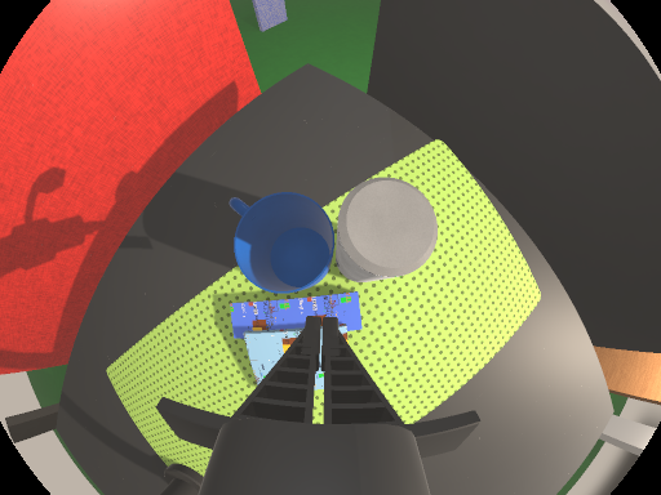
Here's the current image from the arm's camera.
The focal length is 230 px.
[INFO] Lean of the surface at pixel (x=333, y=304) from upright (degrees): 90
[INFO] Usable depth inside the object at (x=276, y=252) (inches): 3.3
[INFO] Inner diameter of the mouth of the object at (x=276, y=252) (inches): 2.7
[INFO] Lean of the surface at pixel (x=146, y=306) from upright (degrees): 90
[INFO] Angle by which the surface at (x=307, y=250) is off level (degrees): 0
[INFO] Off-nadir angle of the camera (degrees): 10
